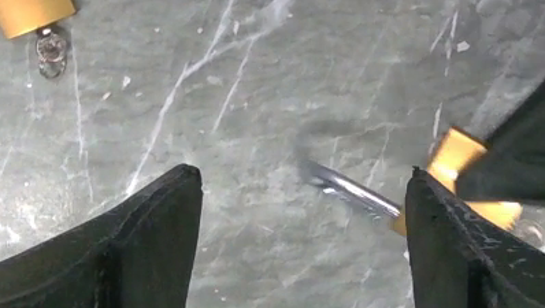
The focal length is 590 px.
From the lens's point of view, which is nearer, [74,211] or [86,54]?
[86,54]

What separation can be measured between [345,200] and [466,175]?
105 mm

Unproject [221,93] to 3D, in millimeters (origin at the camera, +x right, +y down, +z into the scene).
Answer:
(-29, -35, 344)

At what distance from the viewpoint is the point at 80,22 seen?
319 millimetres

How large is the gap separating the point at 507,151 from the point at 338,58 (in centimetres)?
12.0

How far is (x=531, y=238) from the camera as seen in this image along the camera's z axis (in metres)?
0.415

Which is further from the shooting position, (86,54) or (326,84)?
(326,84)

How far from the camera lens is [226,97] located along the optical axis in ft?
1.132

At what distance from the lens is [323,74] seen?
352 mm

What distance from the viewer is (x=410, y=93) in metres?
0.366

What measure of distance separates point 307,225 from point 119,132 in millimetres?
127

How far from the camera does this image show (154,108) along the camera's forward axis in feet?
1.112

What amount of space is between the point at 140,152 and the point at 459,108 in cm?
20.1

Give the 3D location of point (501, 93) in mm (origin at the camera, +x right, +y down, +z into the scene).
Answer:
(153, -40, 379)

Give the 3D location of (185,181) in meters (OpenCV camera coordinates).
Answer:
(-0.019, 0.006, 0.133)

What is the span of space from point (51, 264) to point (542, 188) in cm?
24.2

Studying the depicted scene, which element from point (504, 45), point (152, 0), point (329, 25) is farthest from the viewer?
point (504, 45)

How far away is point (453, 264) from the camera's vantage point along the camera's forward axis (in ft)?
0.302

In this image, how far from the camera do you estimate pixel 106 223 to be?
10.6cm

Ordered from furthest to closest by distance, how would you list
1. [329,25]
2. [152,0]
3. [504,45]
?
[504,45], [329,25], [152,0]

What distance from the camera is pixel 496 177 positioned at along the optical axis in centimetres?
27.9

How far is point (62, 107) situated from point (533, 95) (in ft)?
0.806
